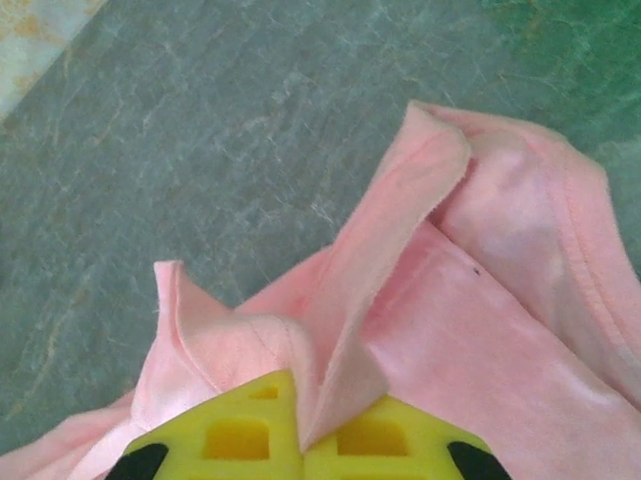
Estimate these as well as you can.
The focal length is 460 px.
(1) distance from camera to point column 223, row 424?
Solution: 7.1 cm
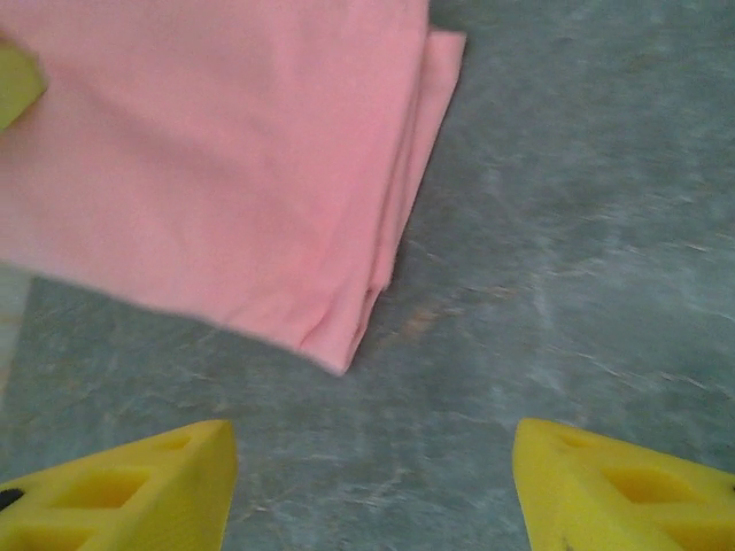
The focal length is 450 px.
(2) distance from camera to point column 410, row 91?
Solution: 23.6 cm
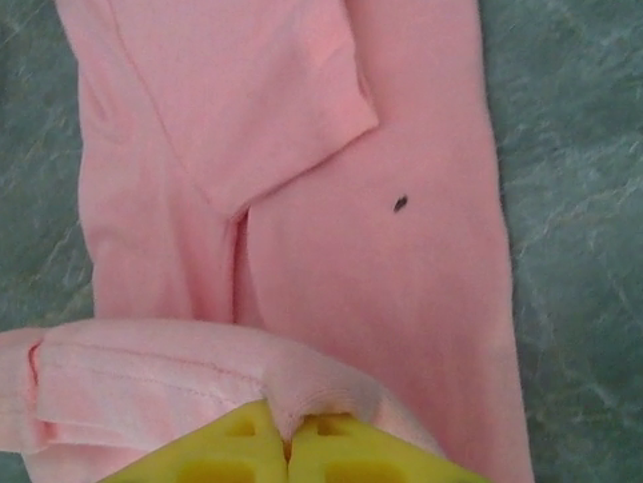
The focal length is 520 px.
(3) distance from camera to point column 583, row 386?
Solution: 17.2 cm
